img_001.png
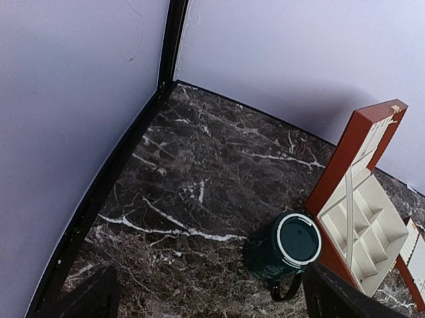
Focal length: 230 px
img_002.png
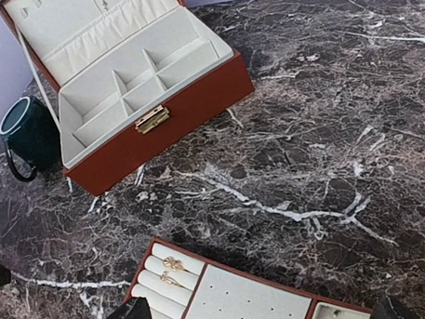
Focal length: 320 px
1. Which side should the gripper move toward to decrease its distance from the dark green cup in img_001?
right
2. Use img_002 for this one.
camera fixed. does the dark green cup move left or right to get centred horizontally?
right
